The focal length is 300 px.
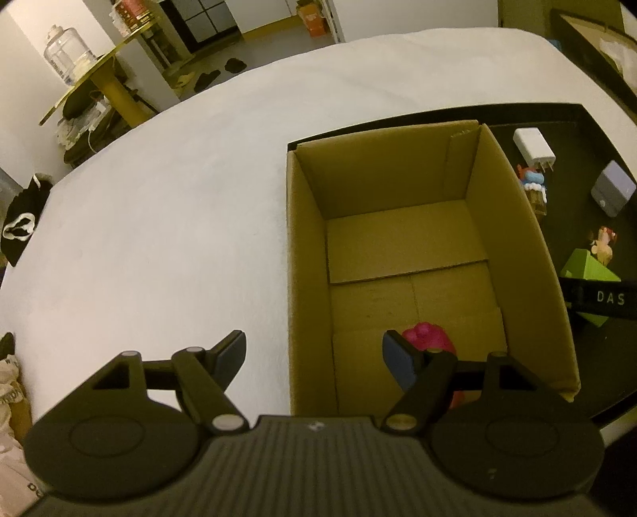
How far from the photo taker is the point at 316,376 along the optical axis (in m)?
0.17

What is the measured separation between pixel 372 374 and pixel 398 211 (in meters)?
0.14

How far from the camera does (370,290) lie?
0.24 m

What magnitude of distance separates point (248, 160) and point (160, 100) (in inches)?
60.31

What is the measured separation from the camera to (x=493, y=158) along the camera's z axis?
0.17m

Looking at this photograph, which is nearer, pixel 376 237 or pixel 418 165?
pixel 418 165

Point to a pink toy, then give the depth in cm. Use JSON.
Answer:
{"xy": [428, 338], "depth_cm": 16.9}

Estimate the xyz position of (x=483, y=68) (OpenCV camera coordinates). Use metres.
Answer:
(0.276, -0.323, 0.346)

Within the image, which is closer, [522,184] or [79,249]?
[522,184]

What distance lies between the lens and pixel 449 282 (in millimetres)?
220

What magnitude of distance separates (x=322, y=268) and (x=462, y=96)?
324mm

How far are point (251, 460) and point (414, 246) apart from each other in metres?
0.22

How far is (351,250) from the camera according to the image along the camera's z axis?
9.97 inches

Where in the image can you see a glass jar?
[68,52]

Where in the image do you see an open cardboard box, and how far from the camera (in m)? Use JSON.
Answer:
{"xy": [402, 247], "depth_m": 0.242}

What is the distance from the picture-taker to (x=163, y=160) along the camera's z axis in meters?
0.47

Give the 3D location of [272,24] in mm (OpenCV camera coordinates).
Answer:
(-355, -2007, 1839)

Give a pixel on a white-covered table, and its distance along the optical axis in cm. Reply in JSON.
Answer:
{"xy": [159, 223], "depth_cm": 38.2}

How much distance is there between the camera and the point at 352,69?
428mm

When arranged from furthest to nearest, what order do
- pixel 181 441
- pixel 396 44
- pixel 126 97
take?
pixel 126 97
pixel 396 44
pixel 181 441

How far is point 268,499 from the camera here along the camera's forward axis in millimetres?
37
